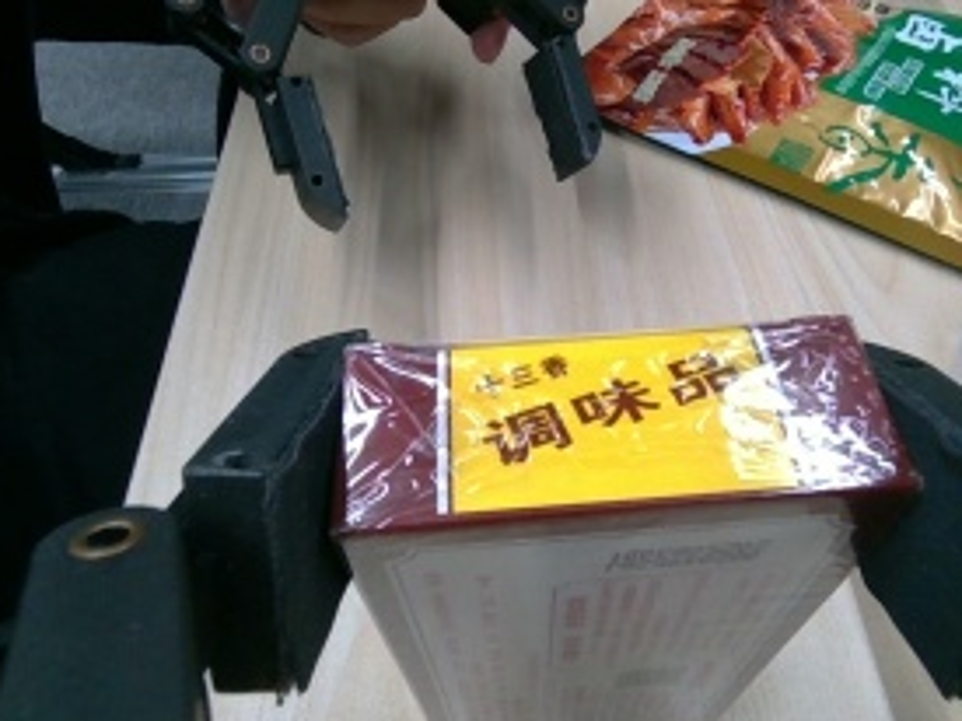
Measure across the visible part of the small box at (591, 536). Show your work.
Real size ≈ 5.0 cm
Opposite edges: (349, 550), (887, 520)
Apparent size = sqrt((887 - 349)^2 + (550 - 520)^2) = 539 px
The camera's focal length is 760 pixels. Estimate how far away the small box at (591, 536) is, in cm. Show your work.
Distance from the camera = focal length * real size / apparent size = 760 * 5.0 / 539 = 7.1 cm
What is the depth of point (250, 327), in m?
0.246
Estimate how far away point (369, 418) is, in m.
0.070
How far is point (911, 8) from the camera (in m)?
0.370
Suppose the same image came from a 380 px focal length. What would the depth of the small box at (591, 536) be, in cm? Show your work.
Distance from the camera = focal length * real size / apparent size = 380 * 5.0 / 539 = 3.5 cm
